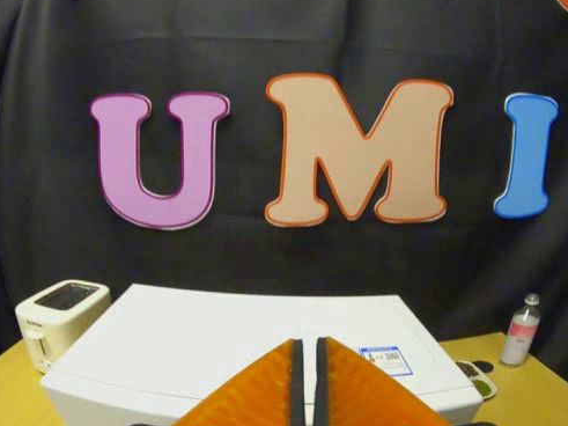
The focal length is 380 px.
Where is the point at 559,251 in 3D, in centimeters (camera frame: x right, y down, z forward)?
(60.7, 11.8, 65.6)

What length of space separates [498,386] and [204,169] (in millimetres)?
722

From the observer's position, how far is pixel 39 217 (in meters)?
0.687

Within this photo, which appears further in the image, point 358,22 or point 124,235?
point 124,235

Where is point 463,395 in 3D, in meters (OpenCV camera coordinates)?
(0.154, 0.191, 0.266)

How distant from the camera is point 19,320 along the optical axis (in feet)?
1.494

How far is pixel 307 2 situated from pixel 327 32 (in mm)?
87

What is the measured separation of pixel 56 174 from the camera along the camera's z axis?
0.674 m

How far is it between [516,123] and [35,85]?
3.347 feet

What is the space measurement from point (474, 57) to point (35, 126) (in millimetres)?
940

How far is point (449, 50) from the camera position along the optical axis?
0.604 meters

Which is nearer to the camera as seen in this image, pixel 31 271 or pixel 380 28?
pixel 380 28

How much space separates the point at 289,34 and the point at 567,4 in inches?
27.89

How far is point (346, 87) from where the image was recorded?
2.049ft

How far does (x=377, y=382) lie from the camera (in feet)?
0.355

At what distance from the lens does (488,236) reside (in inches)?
26.37

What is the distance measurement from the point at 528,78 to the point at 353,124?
0.410 metres

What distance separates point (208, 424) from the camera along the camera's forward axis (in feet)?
0.287

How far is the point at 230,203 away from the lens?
0.670m

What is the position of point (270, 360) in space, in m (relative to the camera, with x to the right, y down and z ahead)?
(-0.006, 0.061, 0.125)
